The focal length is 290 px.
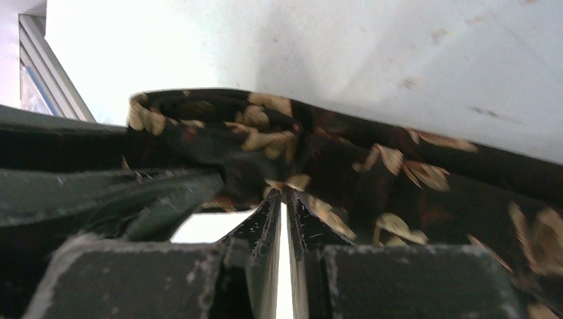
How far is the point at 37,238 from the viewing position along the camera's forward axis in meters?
0.081

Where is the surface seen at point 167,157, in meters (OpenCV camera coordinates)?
(-0.047, -0.001, 0.116)

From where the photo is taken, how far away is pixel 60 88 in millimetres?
350

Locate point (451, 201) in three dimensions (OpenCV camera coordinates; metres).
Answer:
(0.068, 0.017, 0.115)

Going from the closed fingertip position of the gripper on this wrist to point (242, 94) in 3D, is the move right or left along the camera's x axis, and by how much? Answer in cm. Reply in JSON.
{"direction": "left", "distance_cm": 2.1}

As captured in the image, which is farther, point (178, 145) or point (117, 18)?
point (117, 18)

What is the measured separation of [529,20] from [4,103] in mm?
638

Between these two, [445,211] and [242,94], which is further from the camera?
[242,94]

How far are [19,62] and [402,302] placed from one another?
58.4cm

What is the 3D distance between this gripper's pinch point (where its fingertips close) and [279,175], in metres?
0.011

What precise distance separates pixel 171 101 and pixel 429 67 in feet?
0.369

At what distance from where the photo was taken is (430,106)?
117mm

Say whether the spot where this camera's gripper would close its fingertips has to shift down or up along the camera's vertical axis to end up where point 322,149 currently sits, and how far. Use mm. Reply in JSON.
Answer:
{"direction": "up", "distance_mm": 23}

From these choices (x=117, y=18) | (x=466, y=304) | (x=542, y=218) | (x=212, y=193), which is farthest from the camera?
(x=117, y=18)

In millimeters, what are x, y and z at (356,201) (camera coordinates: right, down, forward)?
(35, 20, 139)

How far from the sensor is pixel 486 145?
0.107 meters

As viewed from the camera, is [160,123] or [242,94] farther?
[242,94]

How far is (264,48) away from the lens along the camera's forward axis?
0.159 metres

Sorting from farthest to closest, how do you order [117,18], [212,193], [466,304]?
[117,18]
[212,193]
[466,304]

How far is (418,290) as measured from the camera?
0.031 meters

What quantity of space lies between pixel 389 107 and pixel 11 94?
0.584 meters

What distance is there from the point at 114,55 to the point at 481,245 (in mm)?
302

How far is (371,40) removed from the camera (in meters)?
0.125

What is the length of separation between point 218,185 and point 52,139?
66 millimetres

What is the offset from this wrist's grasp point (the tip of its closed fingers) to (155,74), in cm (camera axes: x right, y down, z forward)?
(-10.1, -8.6, 7.7)

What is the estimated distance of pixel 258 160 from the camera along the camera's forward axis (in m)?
0.137

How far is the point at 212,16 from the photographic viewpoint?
0.579ft
